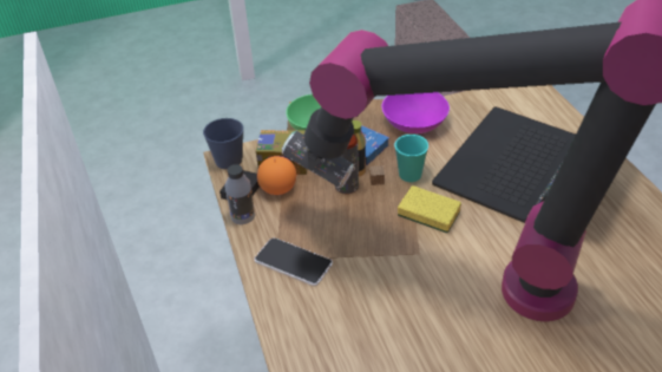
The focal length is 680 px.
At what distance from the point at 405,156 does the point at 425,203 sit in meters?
0.11

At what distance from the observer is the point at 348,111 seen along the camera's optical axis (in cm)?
109.1

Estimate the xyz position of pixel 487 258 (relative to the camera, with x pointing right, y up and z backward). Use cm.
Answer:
(30.7, -14.1, -131.1)

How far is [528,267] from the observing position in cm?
113.4

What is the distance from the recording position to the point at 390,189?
146.5 cm

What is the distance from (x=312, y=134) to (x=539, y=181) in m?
0.55

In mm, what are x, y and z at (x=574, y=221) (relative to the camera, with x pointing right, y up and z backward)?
(385, -57, -1049)

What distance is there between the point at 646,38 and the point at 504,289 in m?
0.57

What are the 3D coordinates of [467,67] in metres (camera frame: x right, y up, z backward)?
(0.197, 0.170, -0.957)

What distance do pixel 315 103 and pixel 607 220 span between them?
72.8 centimetres

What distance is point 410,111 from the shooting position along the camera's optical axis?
1.66 m

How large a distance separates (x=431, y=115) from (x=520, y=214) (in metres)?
0.38

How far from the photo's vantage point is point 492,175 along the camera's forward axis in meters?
1.47

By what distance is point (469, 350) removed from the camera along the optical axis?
3.816ft

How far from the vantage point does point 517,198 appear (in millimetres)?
1408

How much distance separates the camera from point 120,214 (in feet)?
8.88

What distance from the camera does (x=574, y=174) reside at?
994 millimetres

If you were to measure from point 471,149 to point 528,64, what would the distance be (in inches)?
25.01
